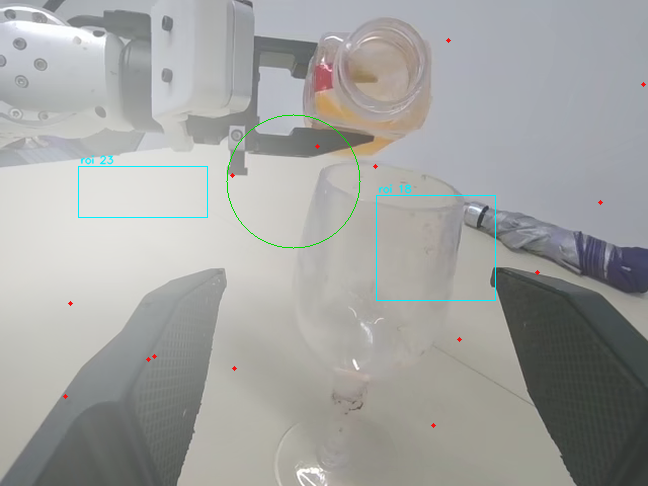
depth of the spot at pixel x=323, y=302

16.4 cm

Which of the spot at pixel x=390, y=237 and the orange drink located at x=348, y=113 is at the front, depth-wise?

the spot at pixel x=390, y=237

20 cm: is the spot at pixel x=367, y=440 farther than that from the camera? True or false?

true

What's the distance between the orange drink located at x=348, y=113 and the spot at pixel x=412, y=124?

2.9 cm

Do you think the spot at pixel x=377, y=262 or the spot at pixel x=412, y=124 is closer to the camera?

the spot at pixel x=377, y=262

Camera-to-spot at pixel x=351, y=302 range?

15.9 cm

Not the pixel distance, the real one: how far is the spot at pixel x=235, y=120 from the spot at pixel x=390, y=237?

11.3 cm

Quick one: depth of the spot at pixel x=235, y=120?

20.7 cm

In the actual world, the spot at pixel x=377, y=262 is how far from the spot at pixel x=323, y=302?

3.0 cm

